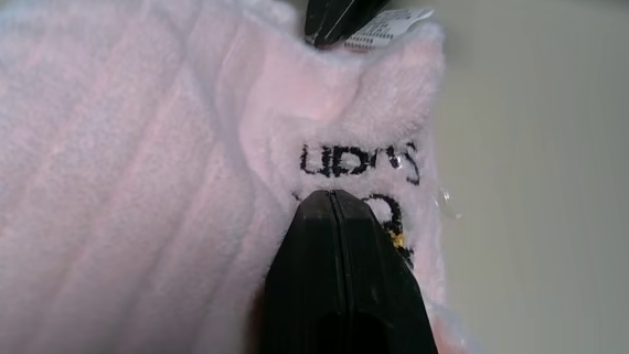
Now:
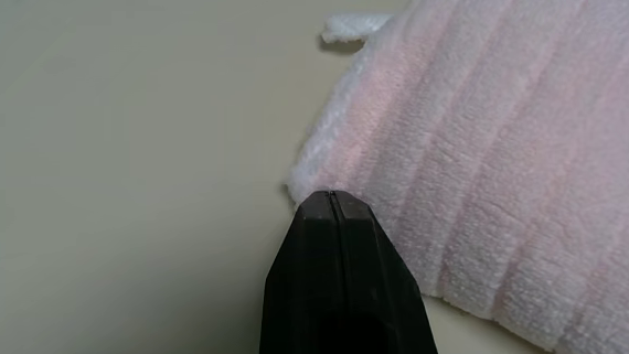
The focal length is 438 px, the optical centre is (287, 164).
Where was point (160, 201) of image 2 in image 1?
out of view
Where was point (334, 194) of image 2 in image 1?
on the gripper
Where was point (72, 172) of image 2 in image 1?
out of view
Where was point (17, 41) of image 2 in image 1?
out of view
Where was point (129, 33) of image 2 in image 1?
out of view
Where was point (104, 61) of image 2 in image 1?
out of view
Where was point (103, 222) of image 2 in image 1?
out of view
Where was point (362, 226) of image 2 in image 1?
on the gripper
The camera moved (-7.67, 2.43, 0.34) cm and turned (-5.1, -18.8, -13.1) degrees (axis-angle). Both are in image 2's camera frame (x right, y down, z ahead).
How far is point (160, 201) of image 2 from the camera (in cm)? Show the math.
Same point in image 1: out of view, so can't triangulate
Estimated depth ≈ 14.3 cm
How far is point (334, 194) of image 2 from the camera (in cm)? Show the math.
Same point in image 1: it moves with the camera, so can't triangulate
Estimated depth ≈ 11.4 cm
